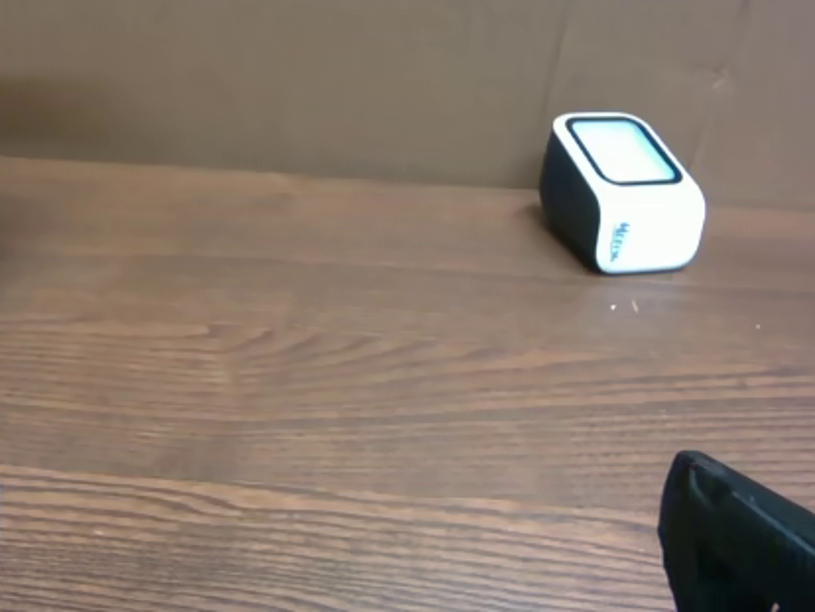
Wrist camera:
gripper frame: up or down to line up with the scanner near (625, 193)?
Move down.
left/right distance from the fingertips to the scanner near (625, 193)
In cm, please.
22.0 centimetres right, more or less.
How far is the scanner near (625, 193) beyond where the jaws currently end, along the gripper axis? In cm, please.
36.6 centimetres forward.
